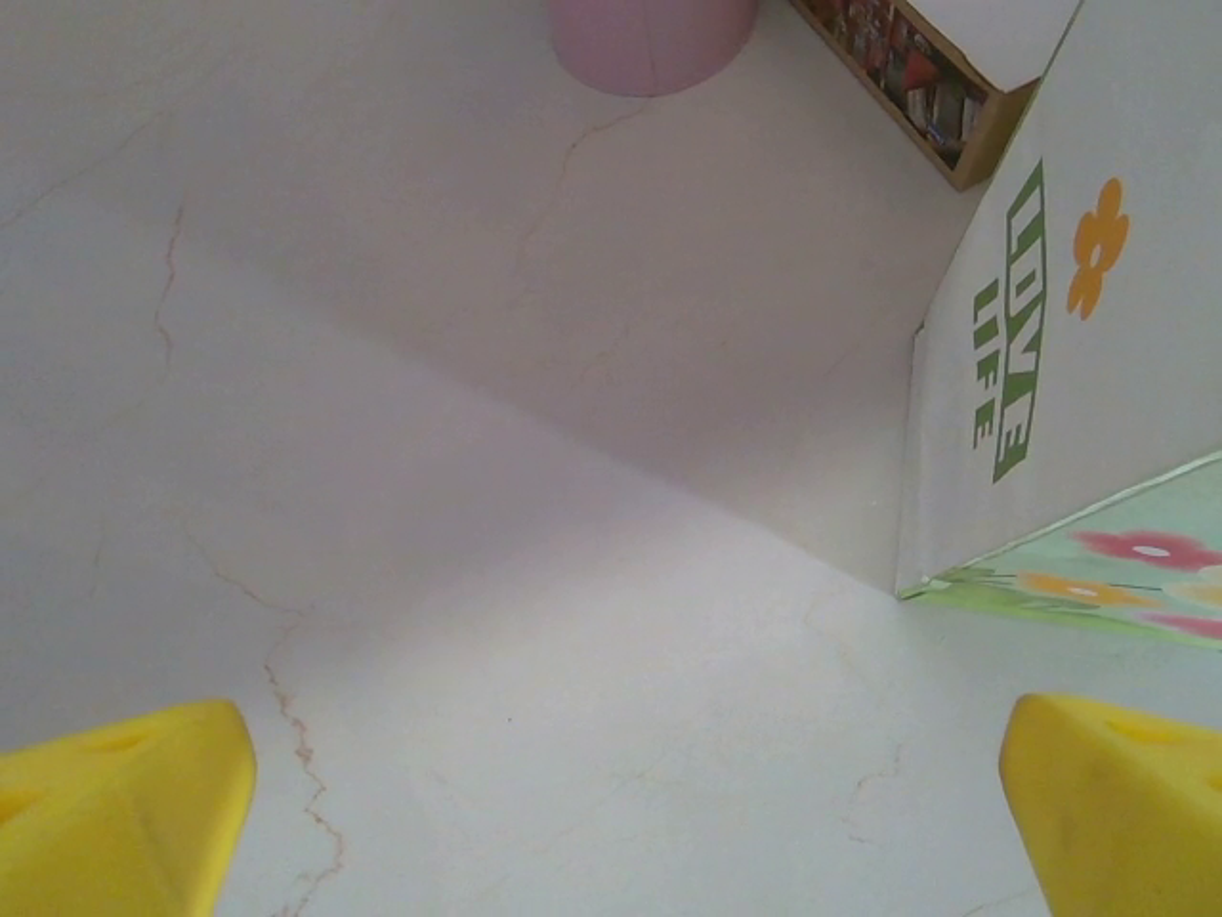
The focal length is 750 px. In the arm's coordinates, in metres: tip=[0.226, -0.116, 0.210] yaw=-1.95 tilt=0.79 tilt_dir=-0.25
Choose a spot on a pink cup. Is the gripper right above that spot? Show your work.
Pink cup: pixel (621, 46)
Spot straight below the gripper: (696, 726)
Gap right in the picture ≈ -0.019 m
Gap up in the picture ≈ 0.290 m
Picture right, in the arm's axes = (cos(yaw), sin(yaw)) = (cos(-1.95), sin(-1.95)) = (-0.370, -0.929)
Picture up, in the arm's axes = (-sin(yaw), cos(yaw)) = (0.929, -0.370)
Move = gap right * picture right + gap up * picture up = -0.019 * (-0.370, -0.929) + 0.290 * (0.929, -0.370) = (0.276, -0.090) m
Goal = tip + move = (0.226, -0.116) + (0.276, -0.090) = (0.502, -0.206) m
Length of the move = sqrt(0.276^2 + (-0.090)^2) = 0.290 m
Lined up (within 0.02 m)? 0.290 >= 0.02, so no
